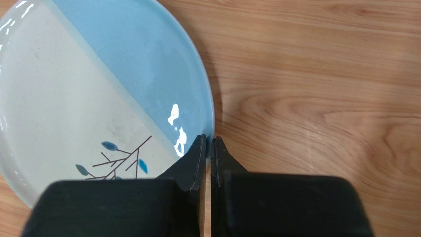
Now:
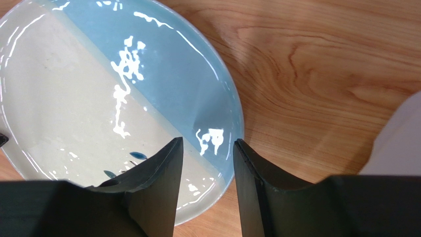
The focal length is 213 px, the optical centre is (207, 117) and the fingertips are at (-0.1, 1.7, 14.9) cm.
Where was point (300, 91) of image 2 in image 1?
[401, 172]
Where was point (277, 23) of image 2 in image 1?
[367, 107]
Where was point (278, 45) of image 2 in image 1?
[370, 127]
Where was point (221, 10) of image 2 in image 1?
[305, 97]
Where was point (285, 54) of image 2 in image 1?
[379, 135]
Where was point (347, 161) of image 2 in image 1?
out of view
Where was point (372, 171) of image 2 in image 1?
out of view
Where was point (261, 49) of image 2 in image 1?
[351, 132]
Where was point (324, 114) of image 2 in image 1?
out of view
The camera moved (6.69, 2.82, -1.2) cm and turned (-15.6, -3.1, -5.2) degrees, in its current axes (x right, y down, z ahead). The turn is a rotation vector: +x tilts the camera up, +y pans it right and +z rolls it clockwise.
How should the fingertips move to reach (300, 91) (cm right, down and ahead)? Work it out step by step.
Same point in image 1: (401, 172)
Lens distortion: small
With the camera's turn undone = (401, 172) rotated by (15.6, 3.1, 5.2) degrees = (411, 132)
Parallax in x = 411 - 300 = 111 px
Pixels from centre = 411 - 207 = 204 px
Depth = (focal length × move right - pixels from centre × move ahead) / parallax = (213 × 6.69 - 204 × (-1.2)) / 111 = (1424.97 - (-244.8)) / 111 = 1669.77 / 111 = 15.0 cm
Right of the camera = (x - centre x) × depth / focal length = (300 - 207) × 15.0 / 213 = 6.5 cm
Down from the camera = (y - centre y) × depth / focal length = (91 - 117) × 15.0 / 213 = -1.8 cm
From the fingertips = (right, down, depth) - fingertips = (6.5, -1.8, 15.0) - (-0.1, 1.7, 14.9) = (6.6, -3.5, 0.1) cm
If I closed now, would that point be between the fingertips? no
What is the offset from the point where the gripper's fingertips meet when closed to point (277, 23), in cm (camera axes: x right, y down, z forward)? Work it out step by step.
Same point in image 1: (367, 107)
Lens distortion: small
With the camera's turn undone = (367, 107) rotated by (15.6, 3.1, 5.2) degrees = (396, 62)
Parallax in x = 396 - 277 = 119 px
Pixels from centre = 396 - 207 = 189 px
Depth = (focal length × move right - pixels from centre × move ahead) / parallax = (213 × 6.69 - 189 × (-1.2)) / 119 = (1424.97 - (-226.8)) / 119 = 1651.77 / 119 = 13.9 cm
Right of the camera = (x - centre x) × depth / focal length = (277 - 207) × 13.9 / 213 = 4.6 cm
Down from the camera = (y - centre y) × depth / focal length = (23 - 117) × 13.9 / 213 = -6.1 cm
From the fingertips = (right, down, depth) - fingertips = (4.6, -6.1, 13.9) - (-0.1, 1.7, 14.9) = (4.7, -7.8, -1.0) cm
If I closed now, would that point be between the fingertips? no
